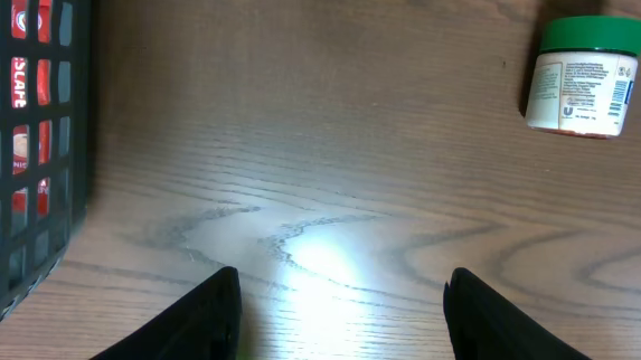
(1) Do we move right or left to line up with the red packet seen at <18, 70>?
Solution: left
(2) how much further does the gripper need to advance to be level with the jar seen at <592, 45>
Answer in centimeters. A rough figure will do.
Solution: 19 cm
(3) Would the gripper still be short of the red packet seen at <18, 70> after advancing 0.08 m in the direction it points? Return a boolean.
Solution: true
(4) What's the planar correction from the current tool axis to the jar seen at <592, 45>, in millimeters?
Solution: 176 mm right; 33 mm up
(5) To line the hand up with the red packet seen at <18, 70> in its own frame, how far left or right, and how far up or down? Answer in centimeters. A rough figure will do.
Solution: 17 cm left; 3 cm up
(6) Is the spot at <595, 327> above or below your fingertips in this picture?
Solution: below
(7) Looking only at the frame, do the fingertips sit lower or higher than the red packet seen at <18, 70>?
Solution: lower
